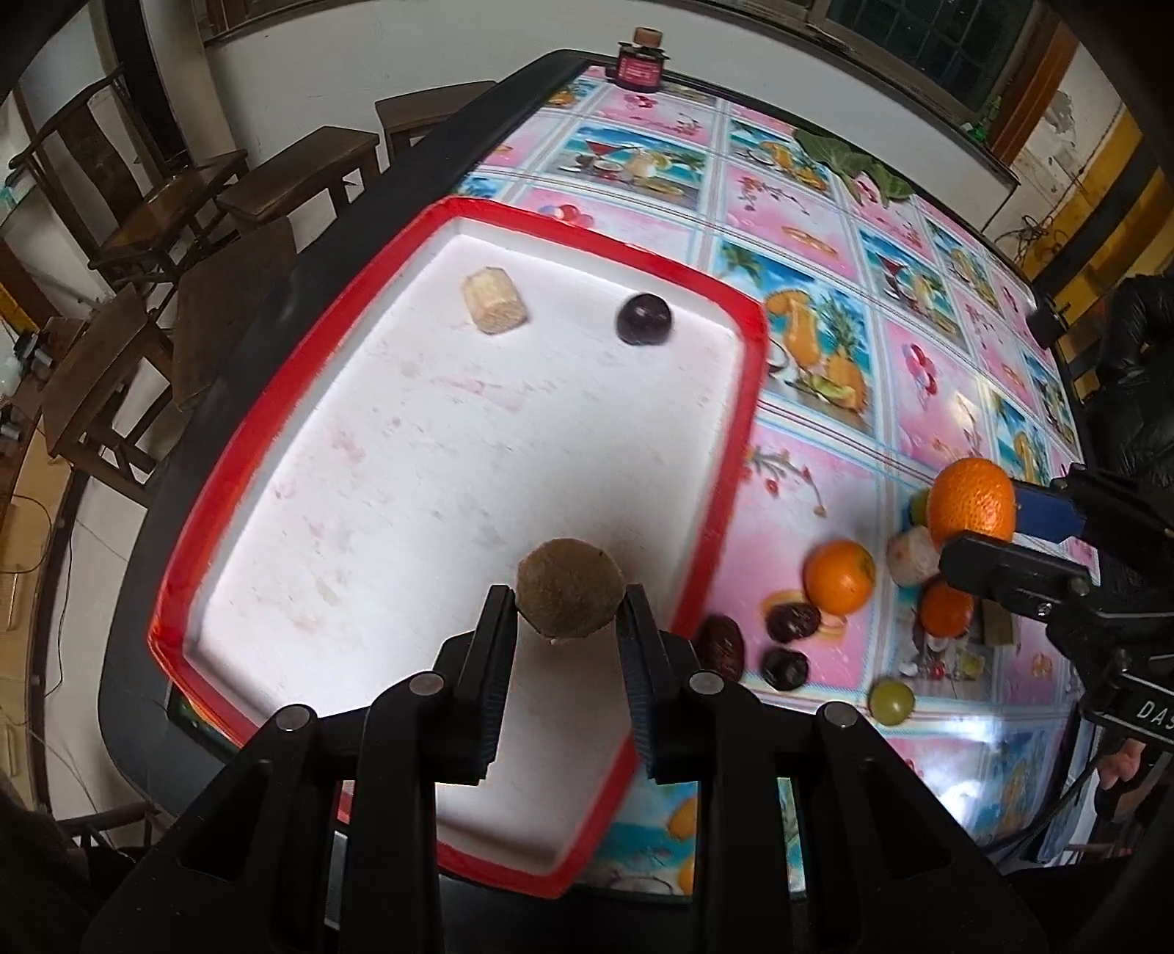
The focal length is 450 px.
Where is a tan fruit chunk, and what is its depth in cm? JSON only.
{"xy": [494, 301], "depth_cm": 20.4}
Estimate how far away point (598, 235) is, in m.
0.227
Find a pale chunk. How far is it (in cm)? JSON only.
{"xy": [910, 558], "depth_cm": 18.9}
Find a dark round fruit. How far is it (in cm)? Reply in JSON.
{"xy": [643, 321], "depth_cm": 21.6}
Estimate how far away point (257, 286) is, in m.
0.575
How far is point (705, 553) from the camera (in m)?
0.177
